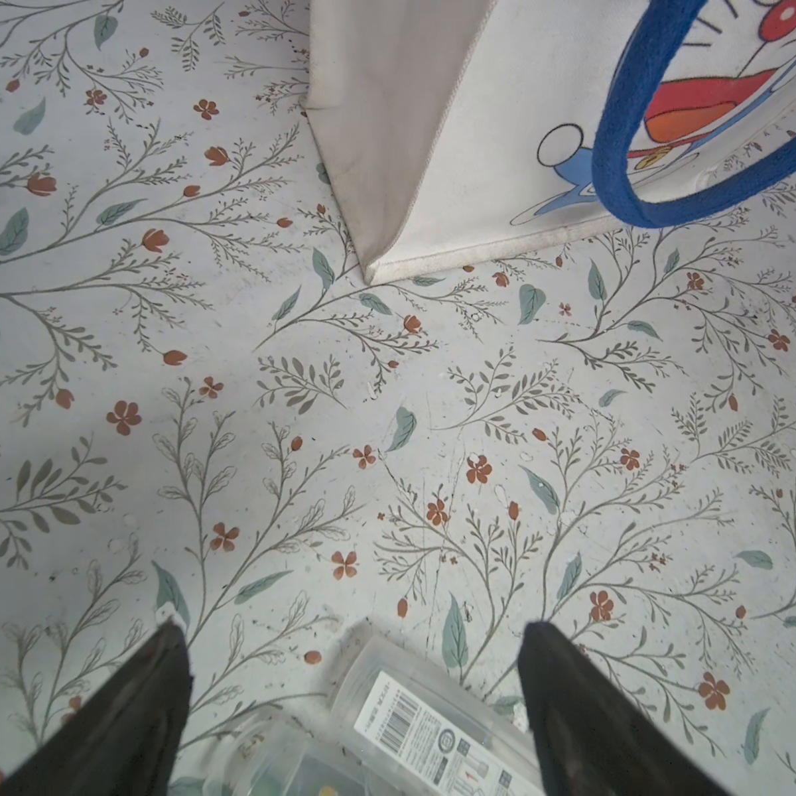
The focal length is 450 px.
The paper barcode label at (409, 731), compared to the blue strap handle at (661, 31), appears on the left side in the image.
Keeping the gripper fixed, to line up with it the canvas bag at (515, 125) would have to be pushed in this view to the left.
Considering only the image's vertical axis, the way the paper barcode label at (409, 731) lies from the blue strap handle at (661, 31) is down.
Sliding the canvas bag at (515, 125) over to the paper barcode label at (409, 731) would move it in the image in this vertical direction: down.
